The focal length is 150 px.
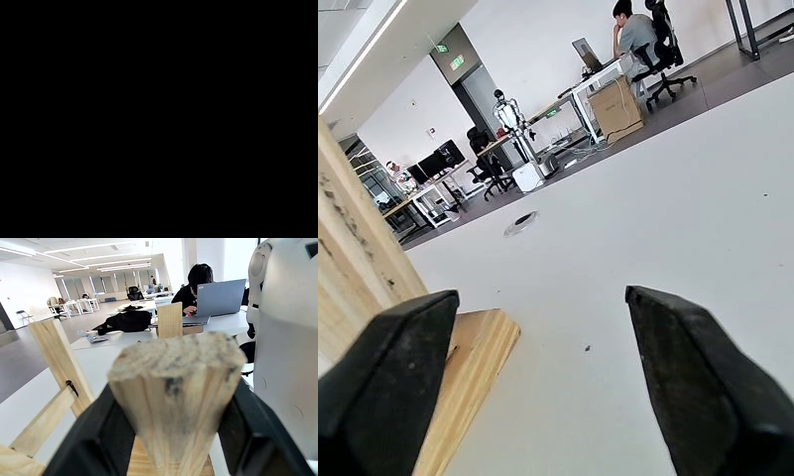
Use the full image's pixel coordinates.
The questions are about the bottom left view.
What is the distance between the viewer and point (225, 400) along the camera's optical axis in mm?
61

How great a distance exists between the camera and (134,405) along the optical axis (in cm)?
6.3

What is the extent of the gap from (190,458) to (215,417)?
4.2 cm

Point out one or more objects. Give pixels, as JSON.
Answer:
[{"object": "leg", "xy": [173, 382]}]

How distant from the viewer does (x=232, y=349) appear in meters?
0.061

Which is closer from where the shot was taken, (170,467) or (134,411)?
(134,411)

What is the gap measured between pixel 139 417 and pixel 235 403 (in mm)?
41

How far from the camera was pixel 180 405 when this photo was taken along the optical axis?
0.061 metres

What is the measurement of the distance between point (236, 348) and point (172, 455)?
70 mm

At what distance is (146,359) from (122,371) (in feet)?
0.033

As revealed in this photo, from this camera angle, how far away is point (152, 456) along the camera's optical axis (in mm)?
89

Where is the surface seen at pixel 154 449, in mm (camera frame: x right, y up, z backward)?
(-7, -47, -83)

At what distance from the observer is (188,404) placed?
0.061m

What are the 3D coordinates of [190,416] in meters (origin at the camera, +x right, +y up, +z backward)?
(0.010, -0.023, -0.065)

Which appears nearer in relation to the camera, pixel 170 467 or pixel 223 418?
pixel 223 418

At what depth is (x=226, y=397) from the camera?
6.1 centimetres

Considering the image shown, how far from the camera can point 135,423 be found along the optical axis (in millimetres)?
70
